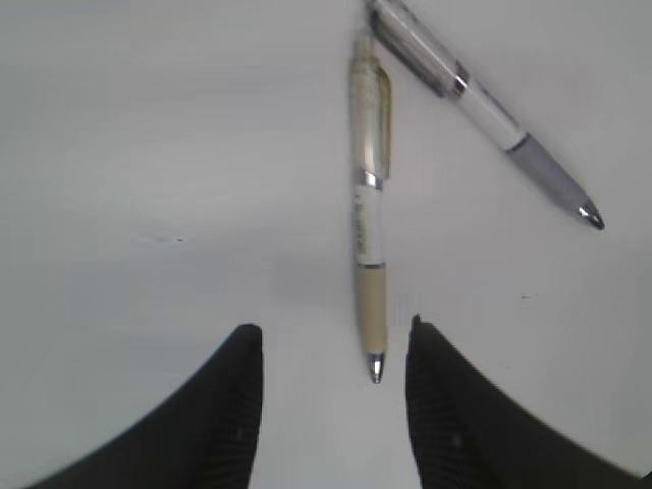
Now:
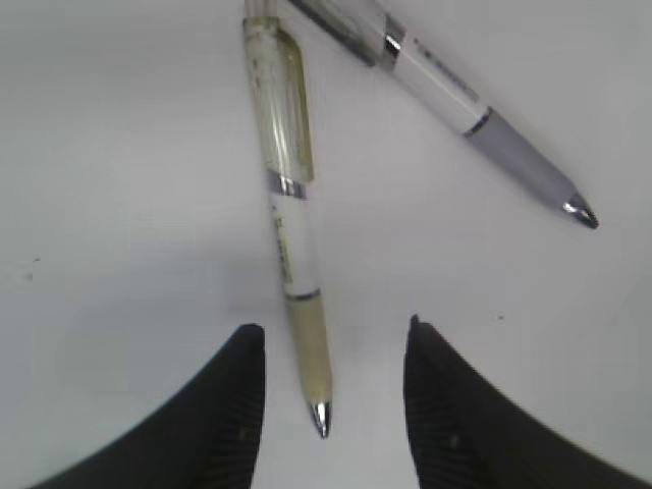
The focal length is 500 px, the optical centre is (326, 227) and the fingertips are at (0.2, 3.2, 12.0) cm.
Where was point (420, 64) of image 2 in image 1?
[479, 98]
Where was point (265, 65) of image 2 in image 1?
[366, 92]
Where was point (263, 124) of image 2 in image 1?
[358, 134]
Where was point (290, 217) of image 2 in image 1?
[369, 203]
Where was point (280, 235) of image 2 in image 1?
[359, 217]
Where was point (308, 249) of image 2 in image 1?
[381, 229]
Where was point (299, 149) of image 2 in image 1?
[381, 154]
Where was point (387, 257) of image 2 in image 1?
[438, 243]
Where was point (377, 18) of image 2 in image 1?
[450, 64]
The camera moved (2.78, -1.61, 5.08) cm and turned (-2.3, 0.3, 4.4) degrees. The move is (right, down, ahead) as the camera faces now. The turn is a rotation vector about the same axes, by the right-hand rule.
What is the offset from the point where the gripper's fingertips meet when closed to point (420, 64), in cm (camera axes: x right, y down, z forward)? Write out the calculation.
Match in image 1: (479, 98)
Lens distortion: small
With the camera's turn undone = (479, 98) rotated by (2.3, -0.3, -4.4) degrees = (467, 65)
Shift in x = 467 - 420 = 47 px
Pixels from centre = 467 - 326 = 141 px
Depth = (focal length * move right - pixels from centre * move ahead) / shift = (500 * 2.78 - 141 * 5.08) / 47 = (1390 - 716.28) / 47 = 673.72 / 47 = 14.3 cm
Right of the camera = (x - centre x) * depth / focal length = (420 - 326) * 14.3 / 500 = 2.7 cm
Down from the camera = (y - centre y) * depth / focal length = (64 - 227) * 14.3 / 500 = -4.7 cm
From the fingertips = (right, down, depth) - fingertips = (2.7, -4.7, 14.3) - (0.2, 3.2, 12.0) = (2.5, -7.9, 2.3) cm
Between the fingers? no
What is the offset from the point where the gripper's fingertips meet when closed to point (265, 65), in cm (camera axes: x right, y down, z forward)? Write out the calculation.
Match in image 1: (366, 92)
Lens distortion: small
With the camera's turn undone = (366, 92) rotated by (2.3, -0.3, -4.4) degrees = (352, 68)
Shift in x = 352 - 265 = 87 px
Pixels from centre = 352 - 326 = 26 px
Depth = (focal length * move right - pixels from centre * move ahead) / shift = (500 * 2.78 - 26 * 5.08) / 87 = (1390 - 132.08) / 87 = 1257.92 / 87 = 14.5 cm
Right of the camera = (x - centre x) * depth / focal length = (265 - 326) * 14.5 / 500 = -1.8 cm
Down from the camera = (y - centre y) * depth / focal length = (65 - 227) * 14.5 / 500 = -4.7 cm
From the fingertips = (right, down, depth) - fingertips = (-1.8, -4.7, 14.5) - (0.2, 3.2, 12.0) = (-2.0, -7.9, 2.5) cm
Between the fingers? no
